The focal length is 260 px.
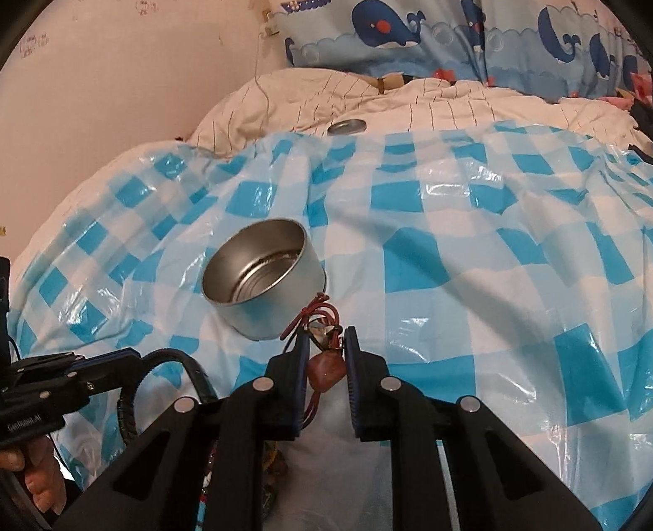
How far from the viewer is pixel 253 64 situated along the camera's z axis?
874 mm

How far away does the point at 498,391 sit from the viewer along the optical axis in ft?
0.35

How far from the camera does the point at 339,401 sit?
14.2 centimetres

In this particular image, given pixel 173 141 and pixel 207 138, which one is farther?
pixel 207 138

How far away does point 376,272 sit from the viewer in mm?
204

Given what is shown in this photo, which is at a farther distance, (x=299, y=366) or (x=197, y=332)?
(x=197, y=332)

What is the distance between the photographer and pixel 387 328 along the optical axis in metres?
0.16

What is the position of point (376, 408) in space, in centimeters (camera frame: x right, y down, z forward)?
(1.5, 4.4, 6.9)

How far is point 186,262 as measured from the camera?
0.27 meters

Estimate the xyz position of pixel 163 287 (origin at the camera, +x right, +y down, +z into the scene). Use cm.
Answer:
(-18.8, 2.4, 25.4)

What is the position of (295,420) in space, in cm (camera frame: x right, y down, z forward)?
(-0.9, 4.4, 6.4)

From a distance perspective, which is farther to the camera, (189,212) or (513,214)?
(189,212)

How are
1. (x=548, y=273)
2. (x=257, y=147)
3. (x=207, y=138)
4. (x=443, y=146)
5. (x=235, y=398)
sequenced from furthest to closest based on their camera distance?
1. (x=207, y=138)
2. (x=257, y=147)
3. (x=443, y=146)
4. (x=548, y=273)
5. (x=235, y=398)

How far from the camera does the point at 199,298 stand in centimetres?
24.5

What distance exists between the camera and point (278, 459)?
11.5 cm

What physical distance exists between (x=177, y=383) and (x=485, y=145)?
1.565 ft

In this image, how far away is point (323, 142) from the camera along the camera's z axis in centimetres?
47.8

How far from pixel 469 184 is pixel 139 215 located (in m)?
0.50

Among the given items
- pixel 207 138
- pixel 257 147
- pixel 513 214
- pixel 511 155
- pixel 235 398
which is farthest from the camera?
pixel 207 138

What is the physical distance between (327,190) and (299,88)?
0.73 meters

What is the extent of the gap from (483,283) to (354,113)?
696 millimetres

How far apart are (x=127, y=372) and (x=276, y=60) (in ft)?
3.99

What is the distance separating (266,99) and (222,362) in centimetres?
82.8
